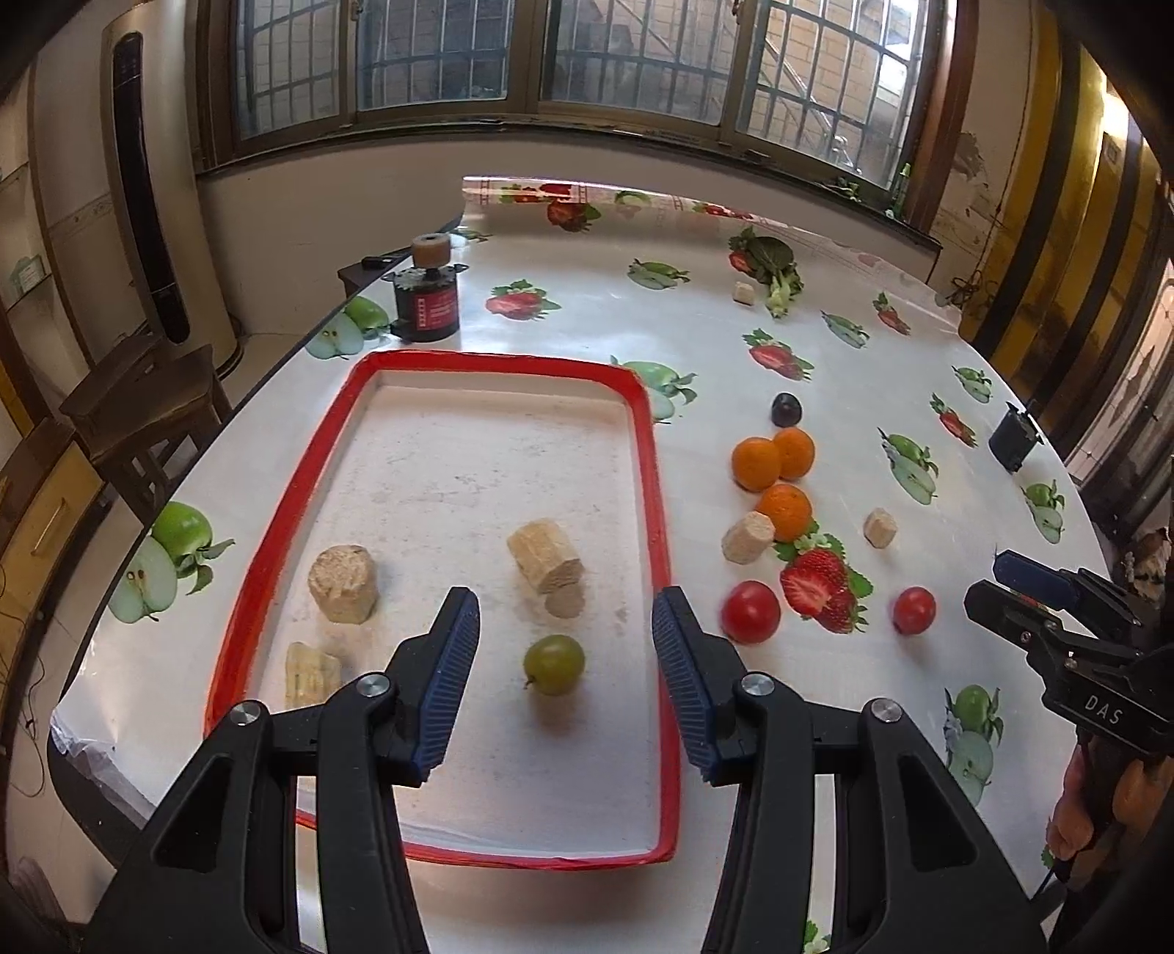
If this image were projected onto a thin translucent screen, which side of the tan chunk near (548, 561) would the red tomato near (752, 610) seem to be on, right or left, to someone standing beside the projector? right
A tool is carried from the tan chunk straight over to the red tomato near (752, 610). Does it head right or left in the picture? right
